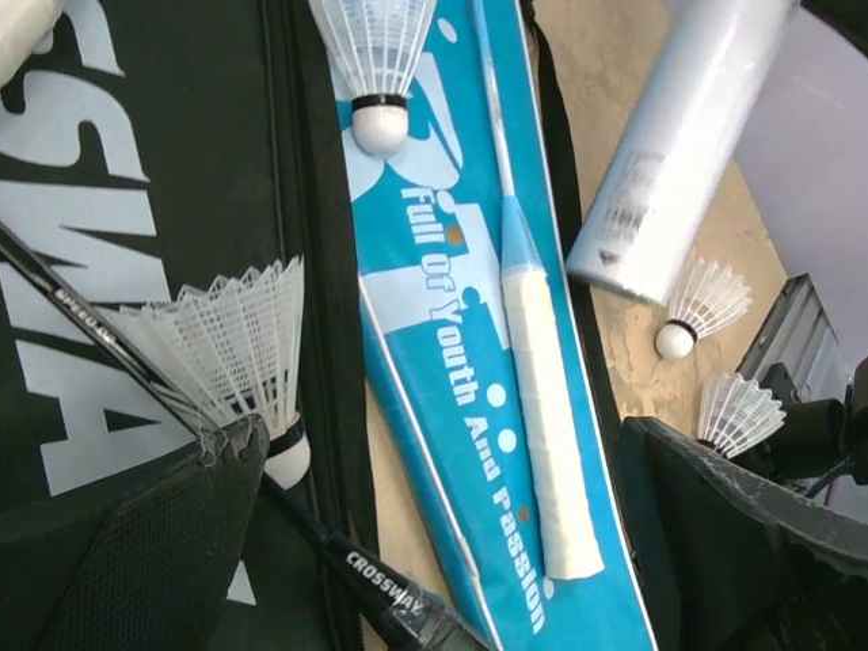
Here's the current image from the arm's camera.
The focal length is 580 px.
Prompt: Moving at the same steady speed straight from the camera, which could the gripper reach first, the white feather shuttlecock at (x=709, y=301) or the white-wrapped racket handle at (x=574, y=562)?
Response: the white-wrapped racket handle

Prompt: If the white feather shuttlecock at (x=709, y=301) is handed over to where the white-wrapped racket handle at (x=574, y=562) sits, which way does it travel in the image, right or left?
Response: left

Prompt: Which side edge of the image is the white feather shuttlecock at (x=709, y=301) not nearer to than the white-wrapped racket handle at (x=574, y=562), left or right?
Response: left

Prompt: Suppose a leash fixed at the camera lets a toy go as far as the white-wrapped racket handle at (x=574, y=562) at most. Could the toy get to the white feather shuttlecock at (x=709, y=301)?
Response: no

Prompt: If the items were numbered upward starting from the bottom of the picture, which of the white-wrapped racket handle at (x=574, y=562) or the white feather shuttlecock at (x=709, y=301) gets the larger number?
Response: the white feather shuttlecock

